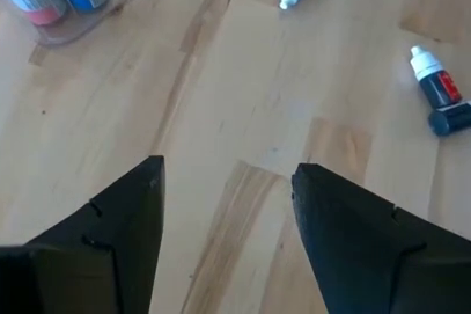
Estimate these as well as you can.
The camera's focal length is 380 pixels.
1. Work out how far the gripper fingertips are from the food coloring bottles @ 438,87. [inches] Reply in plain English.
The food coloring bottles @ 438,87 lies roughly 8.5 inches from the fingertips.
